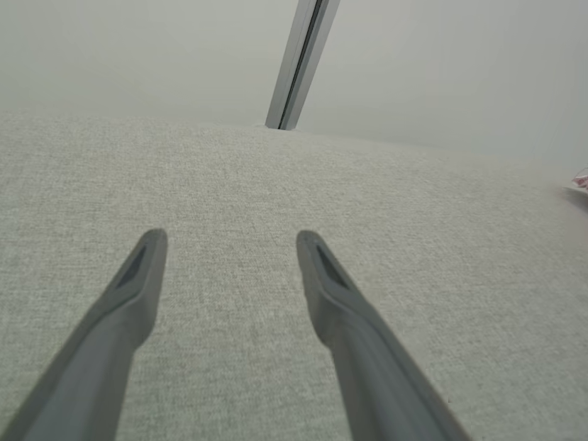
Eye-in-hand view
Distance, the spot at (335, 312) to the spot at (569, 108)? (in inches) Answer in JSON.
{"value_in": 40.3}

Distance, the spot at (129, 143) to the spot at (311, 370)? (in inches) Answer in JSON.
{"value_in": 8.0}

Distance, the spot at (27, 358) to the spot at (14, 98)? (in inches) Answer in JSON.
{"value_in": 22.8}

